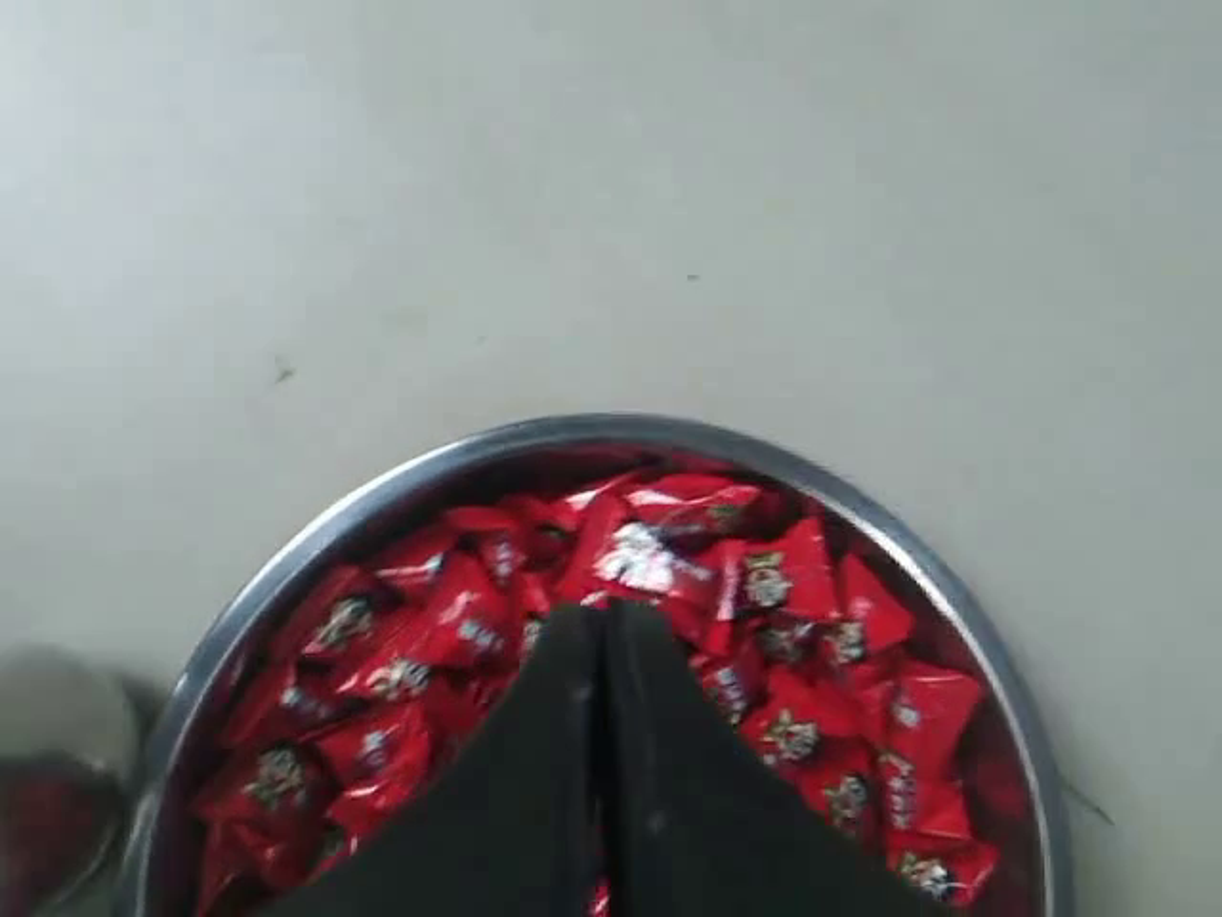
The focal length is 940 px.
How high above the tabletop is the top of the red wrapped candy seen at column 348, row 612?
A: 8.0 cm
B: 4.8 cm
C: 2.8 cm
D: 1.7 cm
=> C
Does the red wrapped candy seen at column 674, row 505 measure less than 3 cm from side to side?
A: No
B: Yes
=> B
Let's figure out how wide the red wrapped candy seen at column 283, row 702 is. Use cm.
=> 1.8 cm.
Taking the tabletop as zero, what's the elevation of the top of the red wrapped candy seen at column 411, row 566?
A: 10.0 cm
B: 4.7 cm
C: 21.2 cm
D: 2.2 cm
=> D
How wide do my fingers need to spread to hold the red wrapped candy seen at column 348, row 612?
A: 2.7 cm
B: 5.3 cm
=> A
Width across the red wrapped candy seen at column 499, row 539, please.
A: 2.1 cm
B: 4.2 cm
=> A
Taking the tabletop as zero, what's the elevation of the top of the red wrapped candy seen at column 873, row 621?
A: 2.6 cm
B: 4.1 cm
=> B
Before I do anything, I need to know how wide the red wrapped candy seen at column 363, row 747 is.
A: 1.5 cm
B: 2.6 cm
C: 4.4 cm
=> A
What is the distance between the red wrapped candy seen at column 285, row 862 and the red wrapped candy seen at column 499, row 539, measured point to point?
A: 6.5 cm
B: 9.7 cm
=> B
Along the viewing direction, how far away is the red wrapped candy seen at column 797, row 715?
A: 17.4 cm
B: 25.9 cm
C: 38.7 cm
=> B
